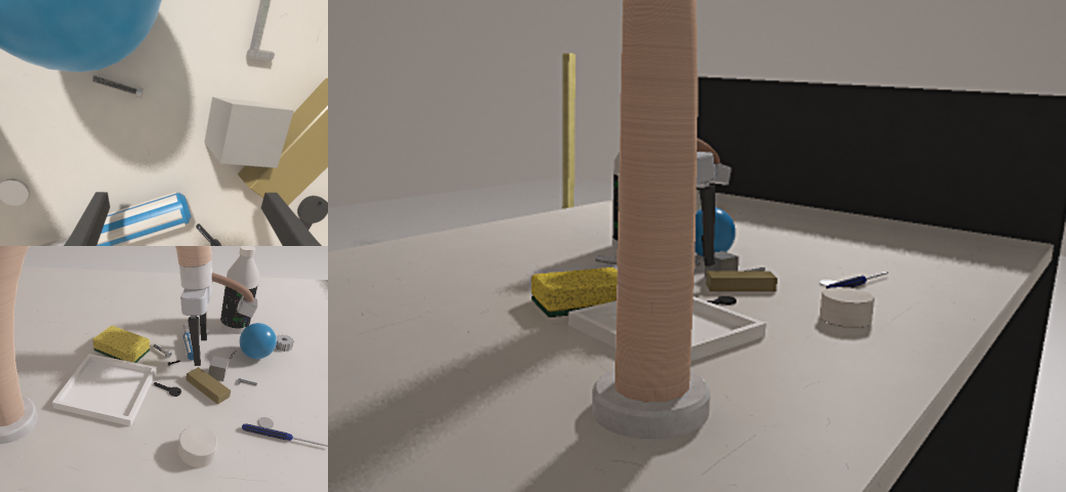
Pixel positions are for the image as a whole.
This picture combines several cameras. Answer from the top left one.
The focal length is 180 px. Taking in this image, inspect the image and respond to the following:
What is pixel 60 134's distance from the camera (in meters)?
0.11

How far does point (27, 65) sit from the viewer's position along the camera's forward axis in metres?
0.10

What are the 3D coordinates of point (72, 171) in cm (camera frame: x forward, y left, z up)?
(12.1, 6.1, -3.3)

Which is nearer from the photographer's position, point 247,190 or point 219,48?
point 219,48

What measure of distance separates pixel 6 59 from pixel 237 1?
13.3 cm

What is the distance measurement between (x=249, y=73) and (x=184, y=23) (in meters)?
0.05

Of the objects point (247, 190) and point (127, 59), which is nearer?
point (127, 59)

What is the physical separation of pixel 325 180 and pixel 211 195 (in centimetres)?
8.5

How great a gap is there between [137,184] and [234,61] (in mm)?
101

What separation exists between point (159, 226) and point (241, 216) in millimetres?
67

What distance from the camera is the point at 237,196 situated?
13.3cm

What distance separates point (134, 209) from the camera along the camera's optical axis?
0.12 metres

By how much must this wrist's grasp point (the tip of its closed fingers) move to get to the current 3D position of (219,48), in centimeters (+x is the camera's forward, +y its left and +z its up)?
(0.3, -2.0, 8.7)

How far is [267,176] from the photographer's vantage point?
0.359 feet

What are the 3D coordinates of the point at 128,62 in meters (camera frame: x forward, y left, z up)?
(0.106, 0.021, 0.035)

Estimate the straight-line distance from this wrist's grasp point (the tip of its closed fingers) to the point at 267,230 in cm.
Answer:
8.9

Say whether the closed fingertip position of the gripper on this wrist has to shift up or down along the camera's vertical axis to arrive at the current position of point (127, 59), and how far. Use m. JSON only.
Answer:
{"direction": "up", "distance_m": 0.081}

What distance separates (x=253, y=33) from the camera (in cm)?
10.3

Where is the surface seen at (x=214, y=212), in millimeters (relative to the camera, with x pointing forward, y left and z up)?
(136, -37, -67)

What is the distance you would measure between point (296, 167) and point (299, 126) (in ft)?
0.08

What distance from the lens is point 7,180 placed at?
0.387 ft

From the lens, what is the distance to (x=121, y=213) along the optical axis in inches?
4.66

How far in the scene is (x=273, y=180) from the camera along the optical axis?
4.36 inches

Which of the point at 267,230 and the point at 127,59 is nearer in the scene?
the point at 127,59

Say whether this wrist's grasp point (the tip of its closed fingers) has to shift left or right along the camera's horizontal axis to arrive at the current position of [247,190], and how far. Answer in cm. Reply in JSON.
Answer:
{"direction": "right", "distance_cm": 4.9}
